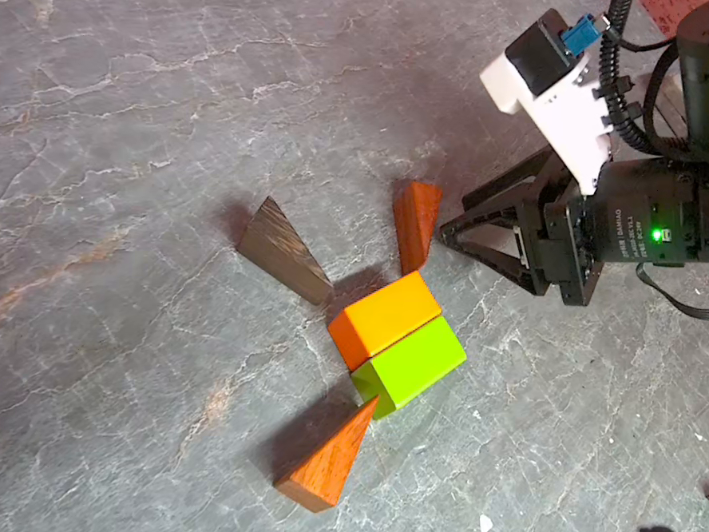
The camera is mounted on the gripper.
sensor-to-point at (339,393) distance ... 32 centimetres.
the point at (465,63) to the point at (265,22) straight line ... 19 centimetres.
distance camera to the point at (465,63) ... 50 centimetres.
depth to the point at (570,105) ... 30 centimetres.
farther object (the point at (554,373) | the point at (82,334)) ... The point at (554,373).
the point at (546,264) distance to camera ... 32 centimetres.
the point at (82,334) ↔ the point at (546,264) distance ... 26 centimetres.
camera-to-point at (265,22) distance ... 42 centimetres.
